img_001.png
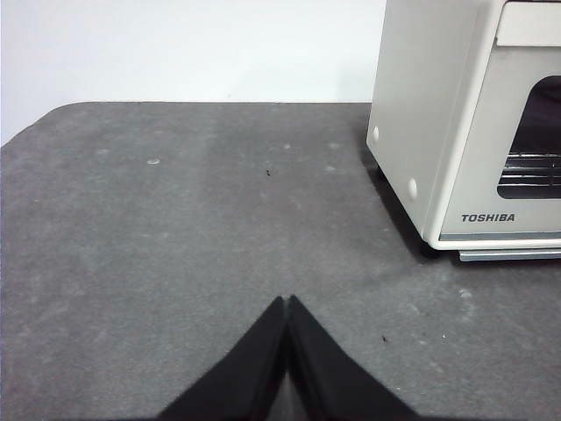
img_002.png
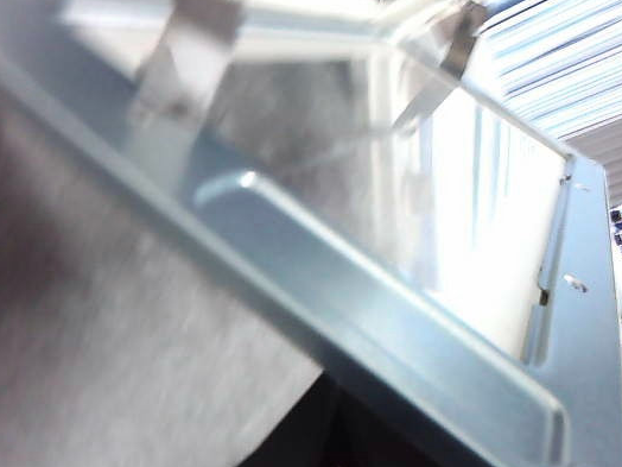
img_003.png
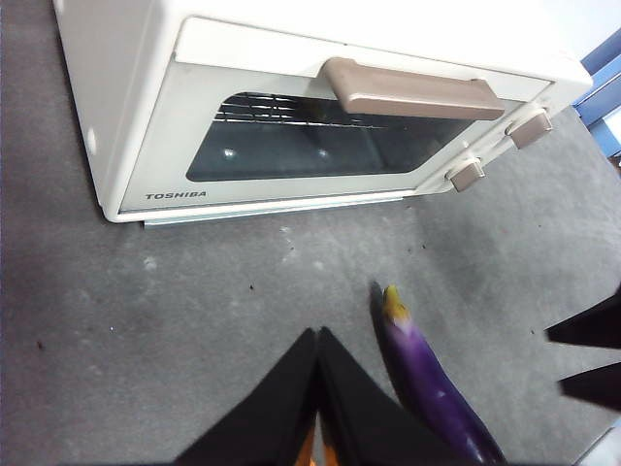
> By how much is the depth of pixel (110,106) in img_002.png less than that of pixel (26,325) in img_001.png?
6.1 inches.
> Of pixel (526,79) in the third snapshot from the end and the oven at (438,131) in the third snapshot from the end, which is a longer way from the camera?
The oven at (438,131) in the third snapshot from the end.
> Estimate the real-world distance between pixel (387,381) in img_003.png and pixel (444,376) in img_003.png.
2.1 inches.
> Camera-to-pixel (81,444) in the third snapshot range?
10.0 inches.
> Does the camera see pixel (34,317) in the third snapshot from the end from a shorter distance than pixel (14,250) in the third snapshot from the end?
Yep.
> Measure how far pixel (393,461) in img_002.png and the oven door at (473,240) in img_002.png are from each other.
8.1 inches.
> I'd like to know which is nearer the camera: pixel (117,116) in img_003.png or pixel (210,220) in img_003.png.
Pixel (117,116) in img_003.png.
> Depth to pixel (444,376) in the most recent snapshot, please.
15.4 inches.
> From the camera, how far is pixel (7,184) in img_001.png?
17.2 inches.
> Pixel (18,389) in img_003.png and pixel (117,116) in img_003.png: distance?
6.5 inches.
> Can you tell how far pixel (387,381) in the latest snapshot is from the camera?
14.9 inches.
